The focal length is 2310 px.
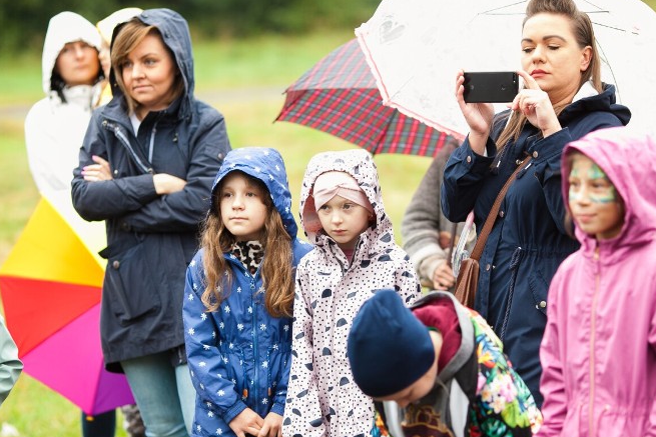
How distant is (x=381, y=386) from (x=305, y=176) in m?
2.44

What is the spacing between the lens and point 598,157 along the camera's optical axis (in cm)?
628

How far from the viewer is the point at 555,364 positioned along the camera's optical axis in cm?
676

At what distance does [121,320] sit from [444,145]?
1.99m

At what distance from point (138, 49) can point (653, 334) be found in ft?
12.6

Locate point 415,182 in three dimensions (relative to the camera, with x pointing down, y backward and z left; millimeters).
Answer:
(-446, -28595, -1079)

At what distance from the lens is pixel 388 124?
11.4m

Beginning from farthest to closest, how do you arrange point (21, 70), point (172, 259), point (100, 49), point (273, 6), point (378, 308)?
point (273, 6) > point (21, 70) > point (100, 49) > point (172, 259) > point (378, 308)

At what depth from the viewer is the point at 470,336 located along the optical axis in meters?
6.41

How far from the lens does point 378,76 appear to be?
8.93 meters

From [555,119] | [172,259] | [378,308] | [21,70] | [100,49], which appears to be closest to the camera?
[378,308]

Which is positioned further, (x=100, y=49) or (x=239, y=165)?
(x=100, y=49)

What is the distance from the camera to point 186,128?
31.8 ft

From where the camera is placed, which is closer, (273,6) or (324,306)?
(324,306)

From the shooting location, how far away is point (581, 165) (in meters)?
6.46

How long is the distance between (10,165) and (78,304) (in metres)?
20.9

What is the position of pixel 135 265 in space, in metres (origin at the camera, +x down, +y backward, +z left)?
(0.19, -9.51, 0.79)

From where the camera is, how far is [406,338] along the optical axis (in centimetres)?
609

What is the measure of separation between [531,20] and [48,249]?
132 inches

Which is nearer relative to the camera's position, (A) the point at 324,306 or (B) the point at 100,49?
(A) the point at 324,306

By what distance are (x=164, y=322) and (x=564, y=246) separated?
2.24 m

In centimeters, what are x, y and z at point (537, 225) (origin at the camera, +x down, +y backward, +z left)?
(2, -774, -70)

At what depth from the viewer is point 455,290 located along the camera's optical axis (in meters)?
8.31
